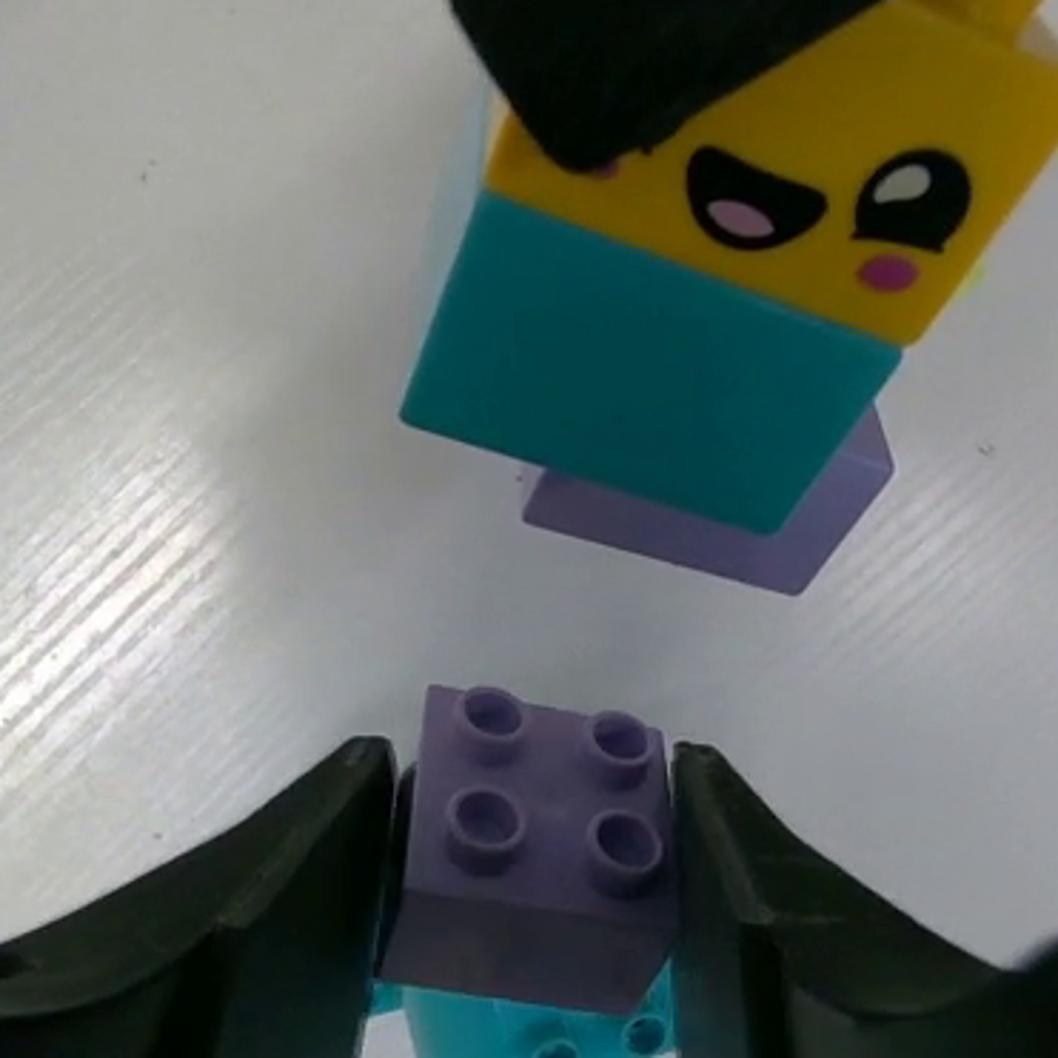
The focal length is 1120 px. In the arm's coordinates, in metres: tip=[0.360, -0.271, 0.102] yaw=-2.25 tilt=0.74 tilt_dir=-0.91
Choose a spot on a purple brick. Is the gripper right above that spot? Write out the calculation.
Purple brick: at (540, 871)
Going straight down, the gripper lands at: (510, 771)
Error right in the image ≈ 0.001 m
Error up in the image ≈ -0.007 m
Image right, in the arm's axes = (cos(yaw), sin(yaw)) = (cos(-2.25), sin(-2.25)) = (-0.628, -0.778)
Image up, in the arm's axes = (-sin(yaw), cos(yaw)) = (0.778, -0.628)
Move = error right × image right + error up × image up = 0.001 × (-0.628, -0.778) + (-0.007) × (0.778, -0.628) = (-0.006, 0.004) m
New position = tip + move = (0.360, -0.271) + (-0.006, 0.004) = (0.354, -0.267) m
Length of the move = √((-0.006)² + 0.004²) = 0.007 m
Lined up (within 0.02 m)? 0.007 < 0.02, so yes
